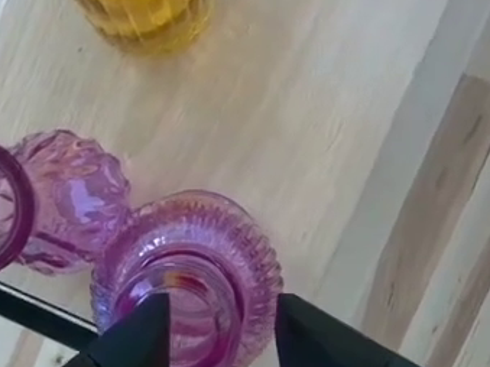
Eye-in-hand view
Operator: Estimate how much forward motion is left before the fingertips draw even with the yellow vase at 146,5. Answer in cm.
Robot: That'd be 9.0 centimeters.
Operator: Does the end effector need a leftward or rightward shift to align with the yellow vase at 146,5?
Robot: That's left.
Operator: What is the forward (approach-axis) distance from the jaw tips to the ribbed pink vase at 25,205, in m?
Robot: Around 0.017 meters to go.
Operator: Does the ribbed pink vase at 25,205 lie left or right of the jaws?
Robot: The ribbed pink vase at 25,205? left.
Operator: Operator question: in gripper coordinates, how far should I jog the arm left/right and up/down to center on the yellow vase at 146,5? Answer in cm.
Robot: It's 2.5 centimeters to the left and 7.6 centimeters up.
